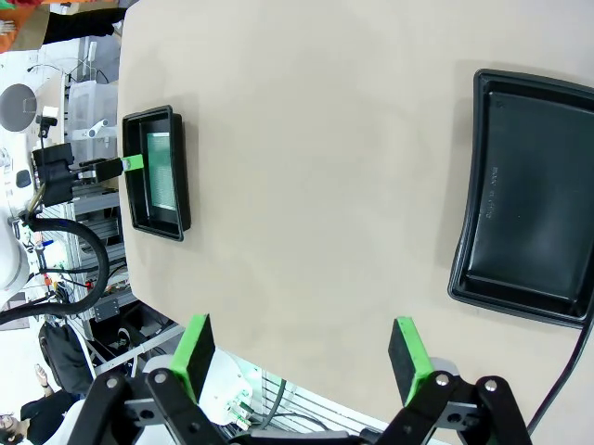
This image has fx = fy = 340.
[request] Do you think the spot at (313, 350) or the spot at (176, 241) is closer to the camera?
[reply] spot at (313, 350)
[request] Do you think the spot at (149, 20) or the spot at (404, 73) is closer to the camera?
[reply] spot at (404, 73)
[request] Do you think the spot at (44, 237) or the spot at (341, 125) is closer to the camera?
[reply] spot at (341, 125)
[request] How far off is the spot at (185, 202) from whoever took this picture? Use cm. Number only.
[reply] 45.6
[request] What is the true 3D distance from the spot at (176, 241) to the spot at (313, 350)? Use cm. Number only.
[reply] 27.3
